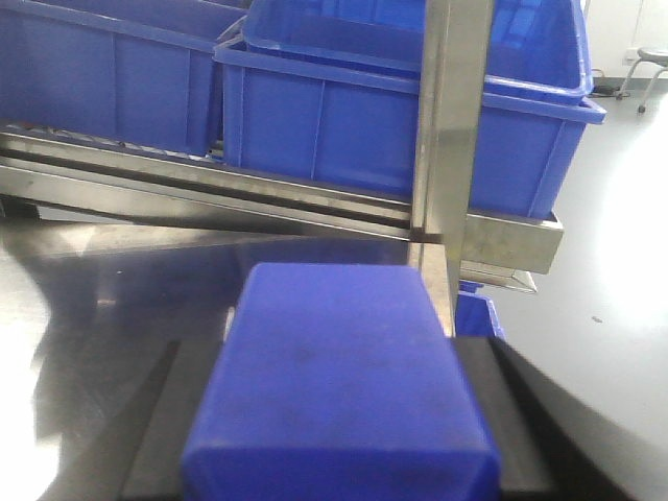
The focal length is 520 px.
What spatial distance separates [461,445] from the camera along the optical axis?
0.07 m

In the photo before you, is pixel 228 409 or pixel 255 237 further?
pixel 255 237

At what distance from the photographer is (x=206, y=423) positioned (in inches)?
2.94

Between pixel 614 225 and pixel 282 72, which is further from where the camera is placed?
pixel 614 225

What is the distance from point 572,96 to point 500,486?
574 mm

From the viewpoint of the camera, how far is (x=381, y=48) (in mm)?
832

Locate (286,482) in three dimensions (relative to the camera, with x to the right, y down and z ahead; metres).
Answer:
(-0.007, 0.035, 0.072)

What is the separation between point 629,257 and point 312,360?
7.178 feet

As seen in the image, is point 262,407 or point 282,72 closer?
point 262,407

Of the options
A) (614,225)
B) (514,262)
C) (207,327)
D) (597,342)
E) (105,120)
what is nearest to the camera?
(207,327)

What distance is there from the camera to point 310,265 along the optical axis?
0.12 m

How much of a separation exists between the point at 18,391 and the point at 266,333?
0.38 meters

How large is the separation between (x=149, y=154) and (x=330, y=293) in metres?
0.63

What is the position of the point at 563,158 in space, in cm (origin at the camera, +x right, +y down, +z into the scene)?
(26.1, -8.6, 59.5)

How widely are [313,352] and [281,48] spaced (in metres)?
0.56

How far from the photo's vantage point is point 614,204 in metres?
2.40

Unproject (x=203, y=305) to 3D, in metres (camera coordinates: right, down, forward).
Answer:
(-0.125, 0.069, 0.493)

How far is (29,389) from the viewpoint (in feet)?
1.28

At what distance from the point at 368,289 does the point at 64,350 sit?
0.40 meters

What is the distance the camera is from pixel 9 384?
39.4cm

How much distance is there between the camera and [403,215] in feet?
2.08

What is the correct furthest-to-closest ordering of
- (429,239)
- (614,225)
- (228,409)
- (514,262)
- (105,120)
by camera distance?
(614,225) > (105,120) > (514,262) > (429,239) > (228,409)

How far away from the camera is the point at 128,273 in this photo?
0.54 metres
